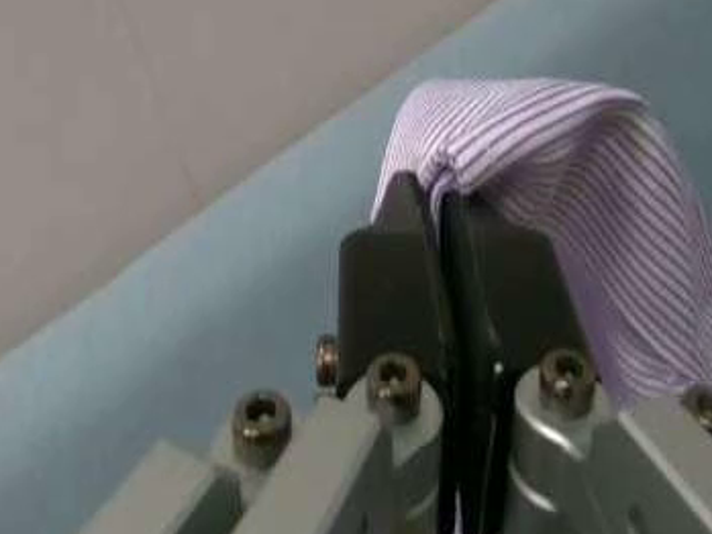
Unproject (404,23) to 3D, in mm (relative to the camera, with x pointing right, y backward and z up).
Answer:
(48, -635, 178)

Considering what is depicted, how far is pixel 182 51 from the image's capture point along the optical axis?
537mm

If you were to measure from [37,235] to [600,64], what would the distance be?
0.50 m

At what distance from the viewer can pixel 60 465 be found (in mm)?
489

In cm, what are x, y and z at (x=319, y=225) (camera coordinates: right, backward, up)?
(-2.9, -52.3, 2.5)

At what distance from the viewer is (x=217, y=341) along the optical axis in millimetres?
513

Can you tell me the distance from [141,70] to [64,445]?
8.74 inches

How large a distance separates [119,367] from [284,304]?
0.418ft

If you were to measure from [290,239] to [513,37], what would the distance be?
0.791 feet

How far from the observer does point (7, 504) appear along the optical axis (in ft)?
1.57

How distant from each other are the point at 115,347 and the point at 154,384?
0.04 metres

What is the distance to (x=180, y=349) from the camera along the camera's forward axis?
1.667 feet

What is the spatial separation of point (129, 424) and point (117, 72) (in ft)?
0.67

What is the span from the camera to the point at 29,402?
48.1cm

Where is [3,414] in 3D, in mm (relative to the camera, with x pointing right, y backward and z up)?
(-251, -476, -78)

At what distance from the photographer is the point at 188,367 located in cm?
51.0

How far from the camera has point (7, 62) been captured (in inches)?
18.98

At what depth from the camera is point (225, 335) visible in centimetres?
51.4
